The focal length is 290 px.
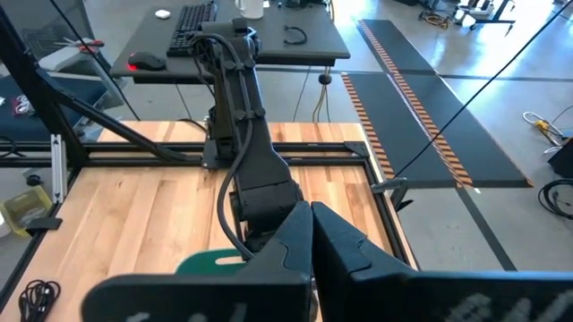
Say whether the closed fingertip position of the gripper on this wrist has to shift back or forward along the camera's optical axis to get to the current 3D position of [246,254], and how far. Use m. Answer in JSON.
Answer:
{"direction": "forward", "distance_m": 0.203}

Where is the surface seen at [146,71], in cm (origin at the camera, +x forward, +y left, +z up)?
(95.2, 45.5, 30.4)

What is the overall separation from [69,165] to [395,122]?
7.657 feet

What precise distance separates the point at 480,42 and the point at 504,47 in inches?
11.93

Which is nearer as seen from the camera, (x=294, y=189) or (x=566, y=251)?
(x=294, y=189)

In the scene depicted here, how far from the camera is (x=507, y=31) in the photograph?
4.23m

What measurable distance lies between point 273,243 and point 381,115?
2640mm

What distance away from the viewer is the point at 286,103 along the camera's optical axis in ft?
7.88

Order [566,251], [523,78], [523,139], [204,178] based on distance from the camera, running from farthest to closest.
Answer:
1. [523,78]
2. [523,139]
3. [566,251]
4. [204,178]

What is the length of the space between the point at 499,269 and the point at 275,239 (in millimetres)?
2000

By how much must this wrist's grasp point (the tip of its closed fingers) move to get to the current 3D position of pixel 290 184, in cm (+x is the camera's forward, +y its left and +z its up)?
(21.9, 0.3, -0.6)

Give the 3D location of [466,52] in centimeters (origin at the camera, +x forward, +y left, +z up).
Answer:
(365.5, -233.4, 141.0)

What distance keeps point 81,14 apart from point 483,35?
15.921 ft

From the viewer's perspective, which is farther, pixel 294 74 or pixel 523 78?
pixel 523 78

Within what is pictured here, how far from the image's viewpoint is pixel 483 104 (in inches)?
109.41

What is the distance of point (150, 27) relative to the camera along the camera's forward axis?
114.7 cm

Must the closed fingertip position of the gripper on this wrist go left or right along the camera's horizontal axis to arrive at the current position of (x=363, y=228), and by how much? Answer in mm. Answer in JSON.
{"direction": "right", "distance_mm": 174}

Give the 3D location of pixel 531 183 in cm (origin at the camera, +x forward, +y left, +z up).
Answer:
(206.6, -178.7, -15.2)

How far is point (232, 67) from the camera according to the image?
0.35m

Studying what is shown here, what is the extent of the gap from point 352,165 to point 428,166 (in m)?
1.57

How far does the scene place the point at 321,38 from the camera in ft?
3.42

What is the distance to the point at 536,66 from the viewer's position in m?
3.47

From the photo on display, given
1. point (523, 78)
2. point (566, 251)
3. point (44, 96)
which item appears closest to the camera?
point (44, 96)

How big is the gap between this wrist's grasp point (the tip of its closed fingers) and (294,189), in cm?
21.9

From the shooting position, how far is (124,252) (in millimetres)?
576

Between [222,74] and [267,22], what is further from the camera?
[267,22]

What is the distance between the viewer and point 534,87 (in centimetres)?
310.4
